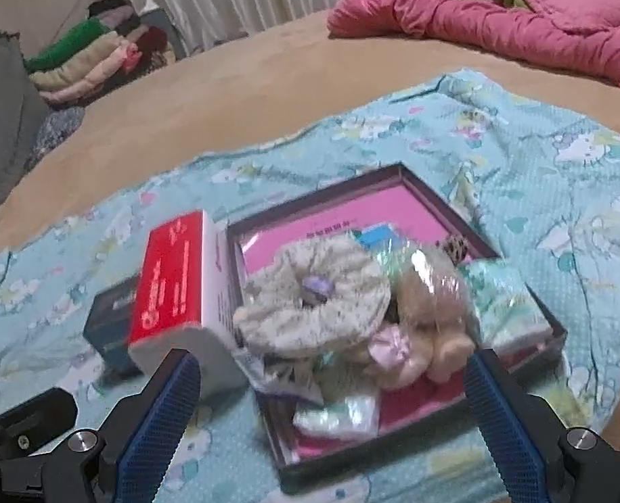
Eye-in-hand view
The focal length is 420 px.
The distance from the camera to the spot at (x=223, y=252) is 43.2 cm.
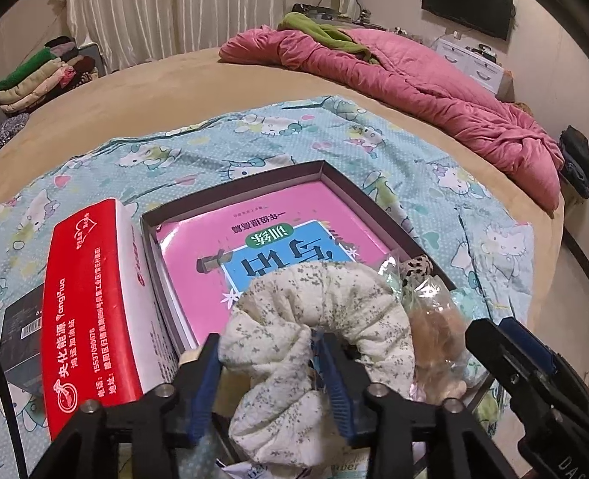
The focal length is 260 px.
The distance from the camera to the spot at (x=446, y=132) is 57.0 cm.
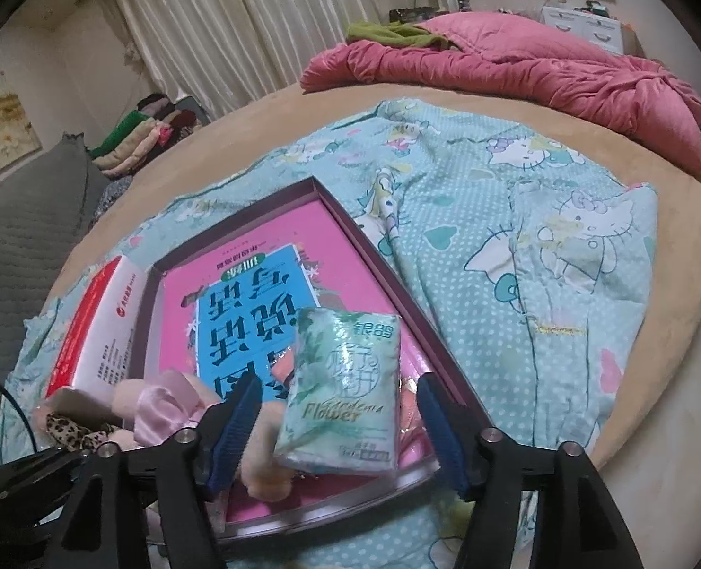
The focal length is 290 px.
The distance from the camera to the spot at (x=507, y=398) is 13.6 cm.
